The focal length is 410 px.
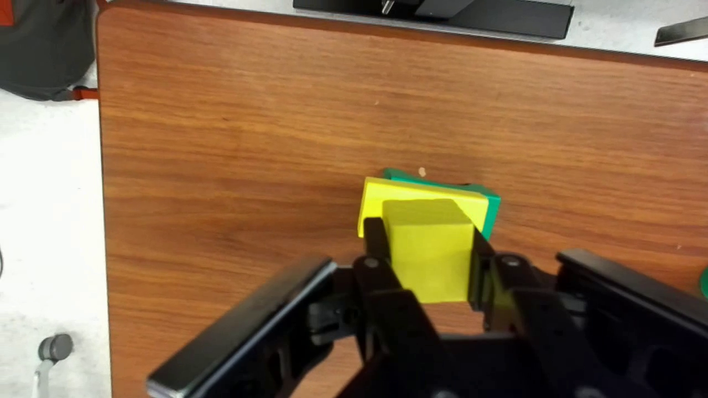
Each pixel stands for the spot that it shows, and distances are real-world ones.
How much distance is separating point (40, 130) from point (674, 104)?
4.043 ft

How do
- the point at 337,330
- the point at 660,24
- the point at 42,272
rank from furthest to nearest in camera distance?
the point at 42,272
the point at 660,24
the point at 337,330

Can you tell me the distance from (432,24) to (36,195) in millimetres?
1068

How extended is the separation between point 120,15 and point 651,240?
1.130ft

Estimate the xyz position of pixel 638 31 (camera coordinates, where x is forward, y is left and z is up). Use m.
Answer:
(0.948, -0.664, 0.393)

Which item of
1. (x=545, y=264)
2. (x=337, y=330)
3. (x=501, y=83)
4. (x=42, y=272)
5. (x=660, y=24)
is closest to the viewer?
(x=337, y=330)

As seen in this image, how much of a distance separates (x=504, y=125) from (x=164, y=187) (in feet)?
0.677

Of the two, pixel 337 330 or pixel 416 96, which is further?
pixel 416 96

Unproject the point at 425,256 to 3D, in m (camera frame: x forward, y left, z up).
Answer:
(0.147, -0.026, -0.021)

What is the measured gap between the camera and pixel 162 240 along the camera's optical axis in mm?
252

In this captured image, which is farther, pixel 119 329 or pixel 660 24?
pixel 660 24

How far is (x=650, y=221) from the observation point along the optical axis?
253mm

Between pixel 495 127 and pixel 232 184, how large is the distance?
0.161 metres

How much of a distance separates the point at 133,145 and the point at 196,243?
69 millimetres

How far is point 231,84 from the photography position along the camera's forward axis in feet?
0.770

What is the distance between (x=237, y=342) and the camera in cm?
9.1

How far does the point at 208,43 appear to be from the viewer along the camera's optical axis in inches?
9.05

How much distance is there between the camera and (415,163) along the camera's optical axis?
24.3 cm

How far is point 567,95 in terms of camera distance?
9.29 inches

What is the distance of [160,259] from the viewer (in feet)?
0.835

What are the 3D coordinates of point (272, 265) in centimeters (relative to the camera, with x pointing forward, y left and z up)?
(25.5, 5.1, -4.1)

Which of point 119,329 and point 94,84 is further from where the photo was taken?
point 94,84

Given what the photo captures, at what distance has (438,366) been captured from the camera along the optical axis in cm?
7.6
